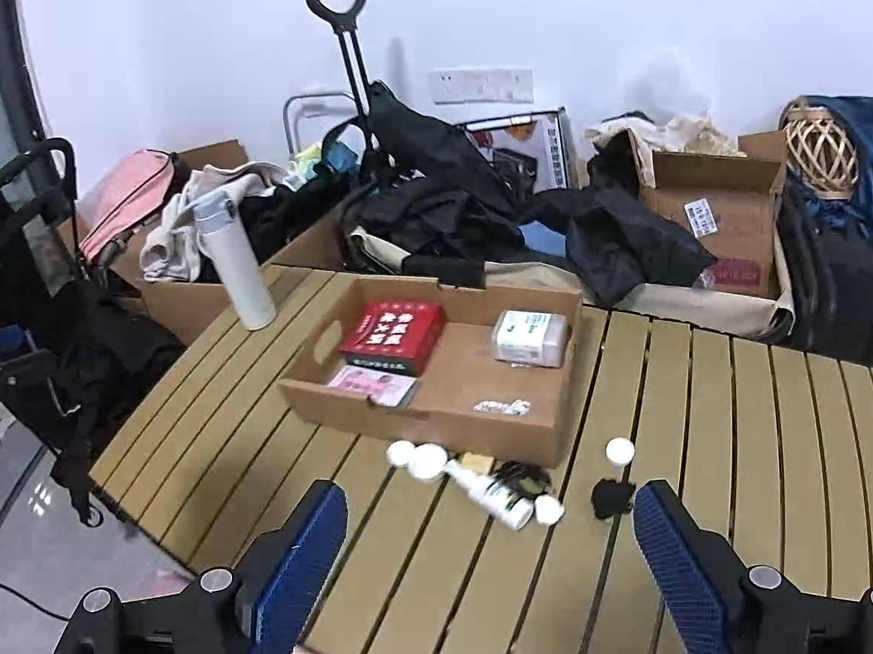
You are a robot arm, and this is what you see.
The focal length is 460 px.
- With y growing downward, would a filter keeping objects whose y is smaller than the y of the white bottle located at x=236, y=267 keep the white tube? Answer in JSON.
- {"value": "no"}
- If this shot were displayed mirrored, like a selfie preview, is the white bottle located at x=236, y=267 on the right or left of the white tube? Answer in JSON.
- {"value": "right"}
- The arm sets a ruler down so it separates the white tube from the white bottle located at x=236, y=267. Which side of the ruler is the white bottle located at x=236, y=267 on in the image, right or left? Answer in JSON.
- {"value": "left"}
